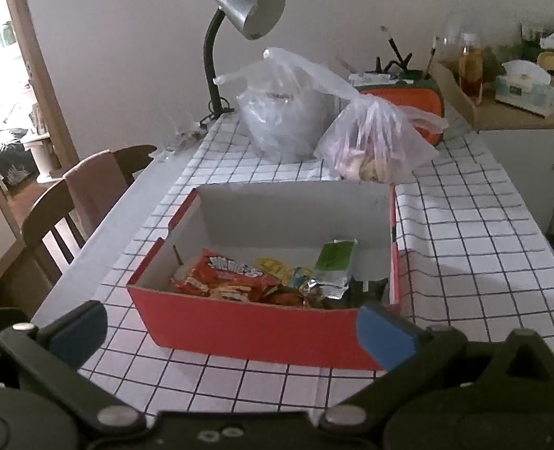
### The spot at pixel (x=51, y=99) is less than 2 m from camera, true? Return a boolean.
False

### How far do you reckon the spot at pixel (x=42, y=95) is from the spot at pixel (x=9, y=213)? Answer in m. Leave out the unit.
0.95

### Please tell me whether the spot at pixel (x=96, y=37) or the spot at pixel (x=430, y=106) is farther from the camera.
spot at pixel (x=96, y=37)

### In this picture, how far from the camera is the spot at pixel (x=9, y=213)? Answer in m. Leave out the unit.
1.97

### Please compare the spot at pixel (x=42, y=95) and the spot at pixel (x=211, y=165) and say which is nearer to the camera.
spot at pixel (x=211, y=165)

